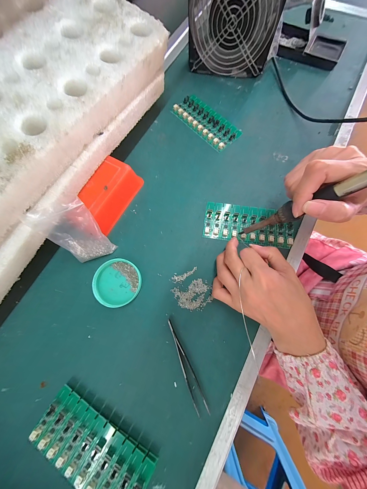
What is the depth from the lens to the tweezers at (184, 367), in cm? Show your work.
Edge pixels: (167, 321), (199, 414)
True span parallel to the image plane ≈ 12.9 cm
Span in pixels = √((199 − 167)² + (414 − 321)²) = 98 px
Focal length ≈ 170 px
Distance = focal length × true span / span in pixels = 170 × 12.9 / 98 = 22.4 cm
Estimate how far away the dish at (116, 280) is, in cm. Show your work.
Edge pixels: (91, 283), (141, 283)
True span parallel to the image plane ≈ 7.3 cm
Span in pixels = 141 − 91 = 50 px
Distance = focal length × true span / span in pixels = 170 × 7.3 / 50 = 24.8 cm
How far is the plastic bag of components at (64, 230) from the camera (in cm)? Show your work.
Edge pixels: (46, 208), (112, 253)
True span parallel to the image plane ≈ 10.9 cm
Span in pixels = √((112 − 46)² + (253 − 208)²) = 80 px
Distance = focal length × true span / span in pixels = 170 × 10.9 / 80 = 23.2 cm
